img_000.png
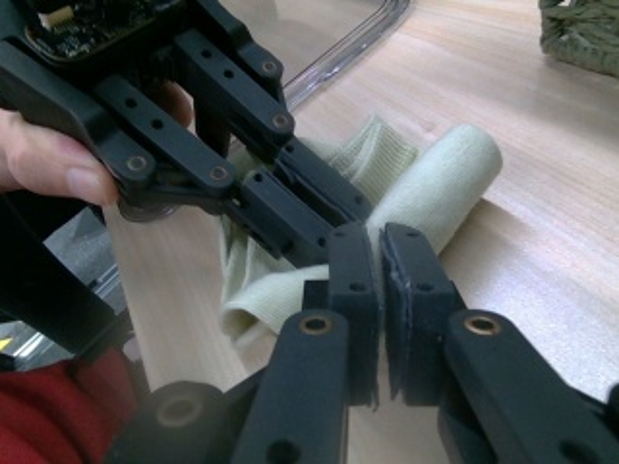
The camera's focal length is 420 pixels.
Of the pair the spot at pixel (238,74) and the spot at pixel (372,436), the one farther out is the spot at pixel (238,74).
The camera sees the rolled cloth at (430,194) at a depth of 10 centimeters.
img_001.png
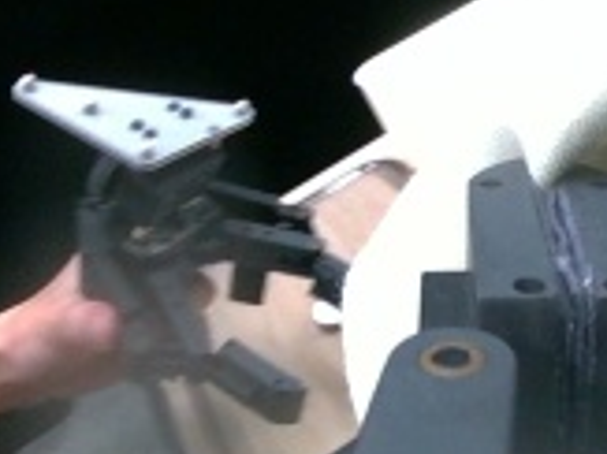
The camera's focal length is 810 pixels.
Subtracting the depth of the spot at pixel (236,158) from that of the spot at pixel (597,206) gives -137 centimeters.
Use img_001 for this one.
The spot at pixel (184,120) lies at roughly 37 centimeters from the camera.
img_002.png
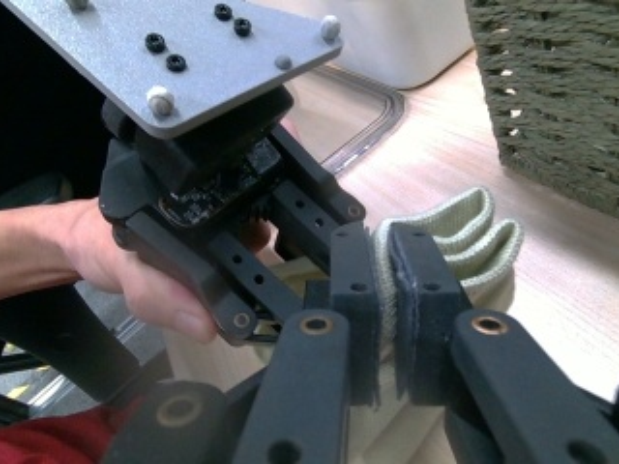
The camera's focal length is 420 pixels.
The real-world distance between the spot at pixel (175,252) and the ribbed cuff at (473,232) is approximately 9 centimeters.
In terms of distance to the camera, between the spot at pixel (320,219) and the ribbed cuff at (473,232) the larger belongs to the spot at pixel (320,219).
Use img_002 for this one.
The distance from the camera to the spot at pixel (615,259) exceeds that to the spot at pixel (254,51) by 3 centimeters.
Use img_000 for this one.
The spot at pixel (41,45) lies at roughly 12 centimeters from the camera.
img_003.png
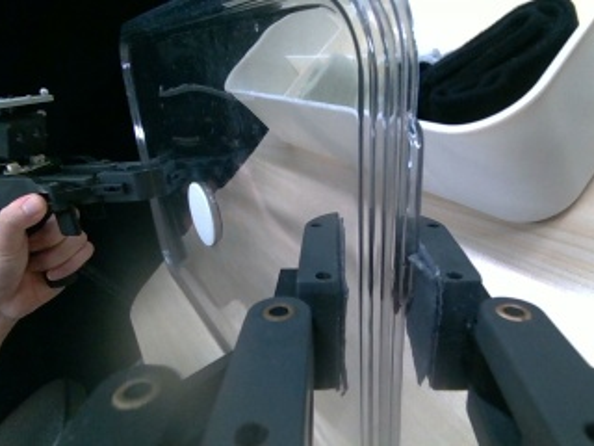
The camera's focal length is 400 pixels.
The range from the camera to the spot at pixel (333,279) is 8 centimeters.
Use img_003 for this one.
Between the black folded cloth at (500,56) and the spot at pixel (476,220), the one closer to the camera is the black folded cloth at (500,56).
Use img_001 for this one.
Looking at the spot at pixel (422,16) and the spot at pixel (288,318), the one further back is the spot at pixel (422,16).
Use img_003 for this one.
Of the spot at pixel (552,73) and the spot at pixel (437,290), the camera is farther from the spot at pixel (552,73).
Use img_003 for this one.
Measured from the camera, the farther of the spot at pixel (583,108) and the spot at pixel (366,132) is the spot at pixel (583,108).
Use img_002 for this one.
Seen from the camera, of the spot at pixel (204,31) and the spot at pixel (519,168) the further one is the spot at pixel (519,168).
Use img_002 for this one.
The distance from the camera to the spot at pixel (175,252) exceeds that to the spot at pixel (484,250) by 3 centimeters.
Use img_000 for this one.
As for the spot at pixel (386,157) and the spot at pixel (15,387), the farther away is the spot at pixel (15,387).
